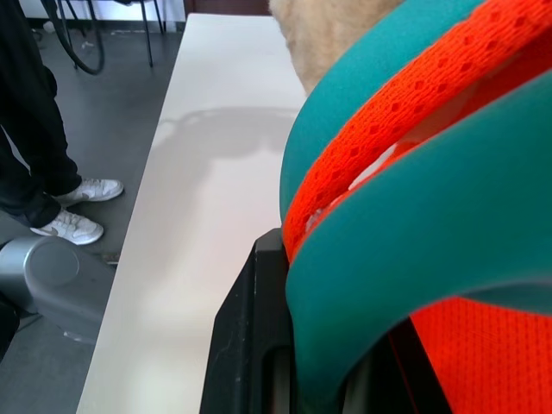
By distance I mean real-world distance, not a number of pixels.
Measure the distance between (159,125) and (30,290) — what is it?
0.678 feet

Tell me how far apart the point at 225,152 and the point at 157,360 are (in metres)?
0.208

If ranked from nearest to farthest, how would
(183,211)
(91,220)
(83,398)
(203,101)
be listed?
(83,398), (183,211), (203,101), (91,220)

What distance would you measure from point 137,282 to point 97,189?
1.027 m

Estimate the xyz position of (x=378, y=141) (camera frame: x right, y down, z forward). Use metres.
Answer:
(0.018, -0.011, 0.057)

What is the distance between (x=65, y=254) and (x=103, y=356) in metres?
0.183

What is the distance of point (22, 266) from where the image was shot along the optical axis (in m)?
0.307

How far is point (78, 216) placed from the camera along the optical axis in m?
1.055

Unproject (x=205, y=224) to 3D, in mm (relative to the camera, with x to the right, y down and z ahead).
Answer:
(-55, 15, 285)

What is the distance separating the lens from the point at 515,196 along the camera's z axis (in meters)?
0.043

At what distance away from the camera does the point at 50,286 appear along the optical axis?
329mm

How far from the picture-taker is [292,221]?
6.5 cm

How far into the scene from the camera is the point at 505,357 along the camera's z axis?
10.5cm

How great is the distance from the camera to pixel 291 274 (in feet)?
0.198

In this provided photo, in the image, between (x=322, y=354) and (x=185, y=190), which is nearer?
(x=322, y=354)

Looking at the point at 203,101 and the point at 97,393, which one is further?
the point at 203,101

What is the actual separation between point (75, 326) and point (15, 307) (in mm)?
74

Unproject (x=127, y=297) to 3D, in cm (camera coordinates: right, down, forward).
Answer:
(-10.3, 6.4, 24.0)

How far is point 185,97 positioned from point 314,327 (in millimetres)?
413

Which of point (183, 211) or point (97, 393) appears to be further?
point (183, 211)

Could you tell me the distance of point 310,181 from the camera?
0.062 m

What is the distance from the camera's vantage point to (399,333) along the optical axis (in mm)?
61

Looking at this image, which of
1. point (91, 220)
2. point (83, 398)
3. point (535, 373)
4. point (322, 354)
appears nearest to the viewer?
point (322, 354)
